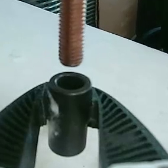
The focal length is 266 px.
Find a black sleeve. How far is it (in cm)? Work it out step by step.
Position in the image: (70, 110)
Edges: (67, 156), (70, 72)
Apparent span = √((70 − 67)² + (156 − 72)²) = 84 px
Real span ≈ 4.0 cm
Depth = focal length × real span ÷ apparent span = 266 × 4.0 ÷ 84 = 12.7 cm
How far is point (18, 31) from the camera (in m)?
0.493
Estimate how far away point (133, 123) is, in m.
0.105
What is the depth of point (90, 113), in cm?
12.5
